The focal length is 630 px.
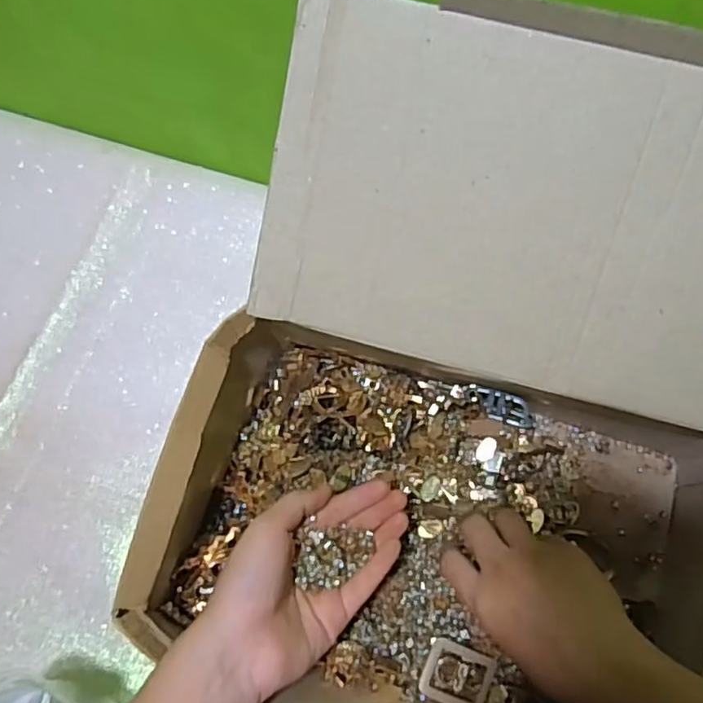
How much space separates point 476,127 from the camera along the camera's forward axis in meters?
0.333

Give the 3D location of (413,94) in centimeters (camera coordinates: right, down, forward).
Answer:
(3.4, -14.1, 33.6)

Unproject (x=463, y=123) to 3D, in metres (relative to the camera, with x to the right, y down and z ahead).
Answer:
(0.061, -0.125, 0.334)

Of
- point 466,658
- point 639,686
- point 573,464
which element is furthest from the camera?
point 573,464

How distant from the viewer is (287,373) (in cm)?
47.4

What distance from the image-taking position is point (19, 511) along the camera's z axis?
18.59 inches

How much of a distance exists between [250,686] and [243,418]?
19.2 centimetres

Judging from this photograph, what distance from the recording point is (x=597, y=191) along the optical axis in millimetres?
328

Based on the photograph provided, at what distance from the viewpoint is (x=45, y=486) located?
1.569ft

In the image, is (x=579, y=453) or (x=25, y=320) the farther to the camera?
(x=25, y=320)

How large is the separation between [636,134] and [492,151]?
76 mm

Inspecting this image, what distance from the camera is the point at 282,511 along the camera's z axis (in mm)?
361

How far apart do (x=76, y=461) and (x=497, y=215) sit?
0.352 m

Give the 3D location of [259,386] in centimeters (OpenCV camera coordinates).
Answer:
(-6.6, 2.5, 47.0)

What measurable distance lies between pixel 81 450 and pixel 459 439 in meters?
0.279

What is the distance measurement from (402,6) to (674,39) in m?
0.139

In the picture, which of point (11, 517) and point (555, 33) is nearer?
point (555, 33)

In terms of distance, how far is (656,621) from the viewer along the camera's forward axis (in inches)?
15.93

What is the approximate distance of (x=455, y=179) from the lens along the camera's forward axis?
344 millimetres

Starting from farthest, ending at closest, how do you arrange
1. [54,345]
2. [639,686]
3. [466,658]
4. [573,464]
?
1. [54,345]
2. [573,464]
3. [466,658]
4. [639,686]

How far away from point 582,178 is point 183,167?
364mm

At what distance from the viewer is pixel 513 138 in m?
0.330

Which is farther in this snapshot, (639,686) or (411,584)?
(411,584)
